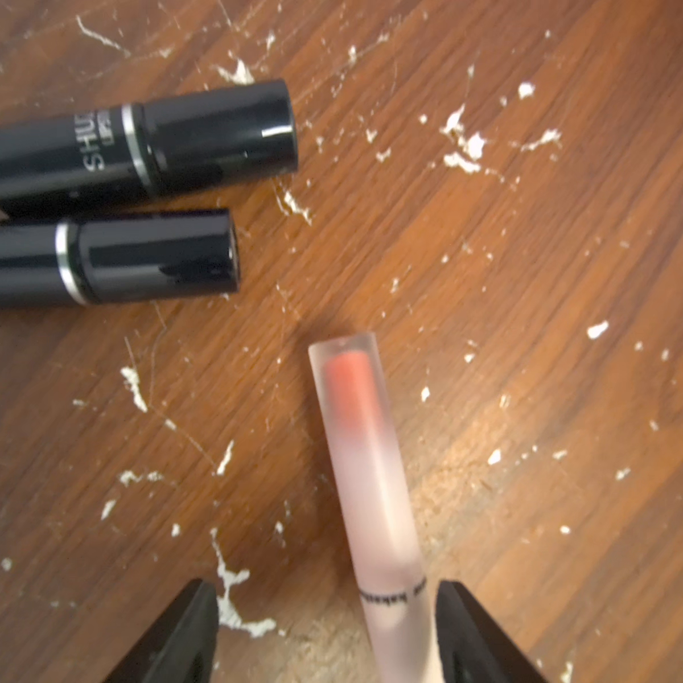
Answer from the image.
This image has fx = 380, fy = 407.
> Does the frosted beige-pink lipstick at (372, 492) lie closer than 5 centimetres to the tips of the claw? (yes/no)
Yes.
